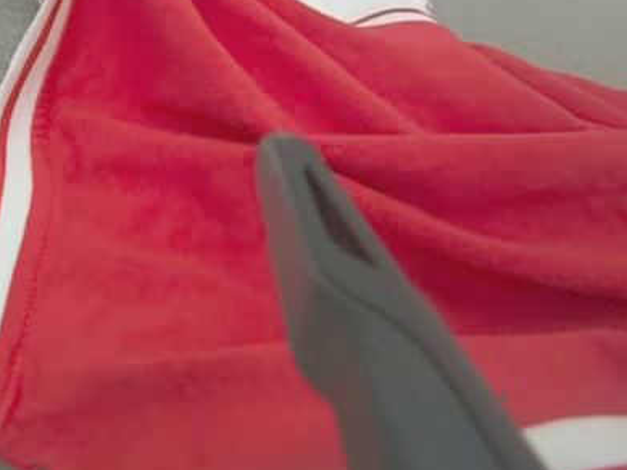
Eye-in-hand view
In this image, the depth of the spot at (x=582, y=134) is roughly 245 millimetres.
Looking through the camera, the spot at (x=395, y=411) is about 78 millimetres away.
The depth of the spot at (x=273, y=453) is 168 millimetres.
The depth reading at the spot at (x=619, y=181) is 244 millimetres.
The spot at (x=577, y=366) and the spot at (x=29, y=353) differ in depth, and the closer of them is the spot at (x=29, y=353).
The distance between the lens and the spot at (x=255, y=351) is 175 millimetres.
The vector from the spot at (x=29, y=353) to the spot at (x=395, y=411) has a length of 118 millimetres.
